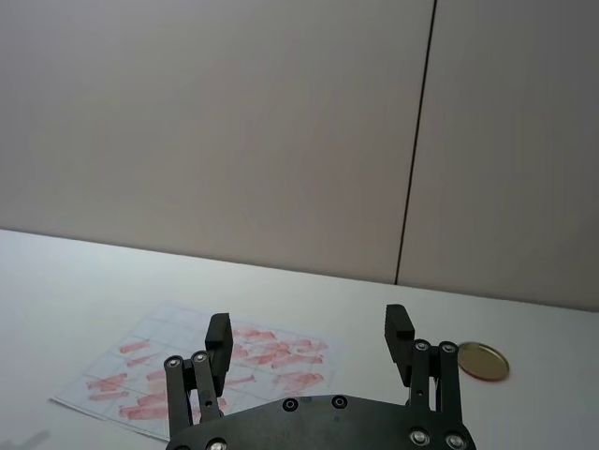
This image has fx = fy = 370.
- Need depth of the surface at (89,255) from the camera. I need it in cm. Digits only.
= 70.9
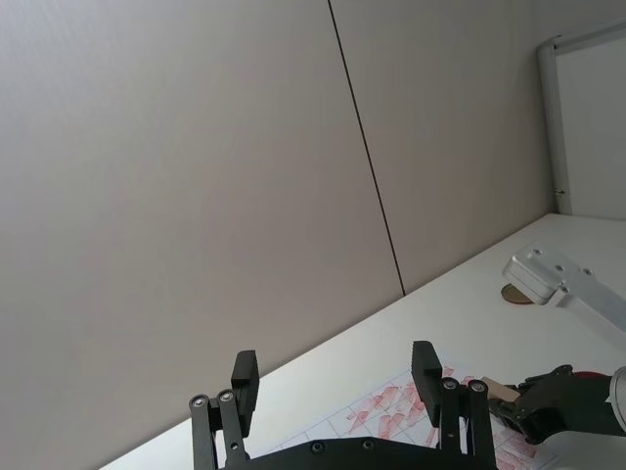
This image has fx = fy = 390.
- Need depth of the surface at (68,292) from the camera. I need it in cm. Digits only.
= 48.6
